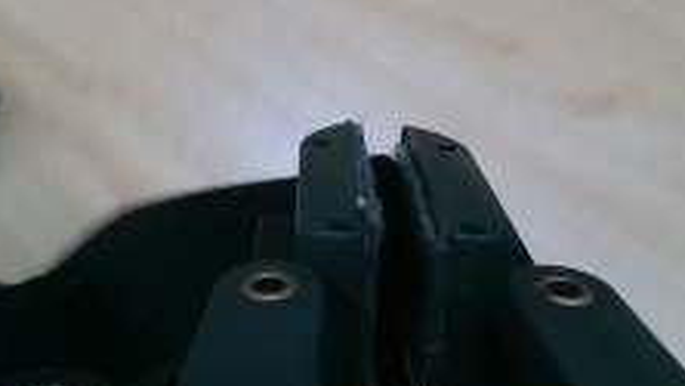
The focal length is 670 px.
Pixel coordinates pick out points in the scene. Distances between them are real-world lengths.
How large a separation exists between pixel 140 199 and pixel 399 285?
0.108 m

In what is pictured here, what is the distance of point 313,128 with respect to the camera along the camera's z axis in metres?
0.189

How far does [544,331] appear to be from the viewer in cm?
6.4

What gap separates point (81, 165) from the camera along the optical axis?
0.182 metres

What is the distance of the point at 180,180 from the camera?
0.180 m

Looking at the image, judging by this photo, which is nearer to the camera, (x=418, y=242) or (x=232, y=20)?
(x=418, y=242)

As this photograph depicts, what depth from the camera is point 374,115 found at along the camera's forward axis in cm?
19.1

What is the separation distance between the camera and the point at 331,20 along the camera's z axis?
0.687 ft

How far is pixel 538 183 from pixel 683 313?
0.150 ft

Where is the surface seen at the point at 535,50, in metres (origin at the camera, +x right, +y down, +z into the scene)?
(0.058, -0.043, 0.203)

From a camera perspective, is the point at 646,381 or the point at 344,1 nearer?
the point at 646,381

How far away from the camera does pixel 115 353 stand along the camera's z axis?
0.298ft

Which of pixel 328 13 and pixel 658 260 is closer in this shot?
pixel 658 260

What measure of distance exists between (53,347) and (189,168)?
95mm

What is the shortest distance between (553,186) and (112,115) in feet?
0.408

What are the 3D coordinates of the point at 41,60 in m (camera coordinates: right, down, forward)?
(-0.092, -0.041, 0.201)

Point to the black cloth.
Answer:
(134,254)

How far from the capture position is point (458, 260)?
0.243ft
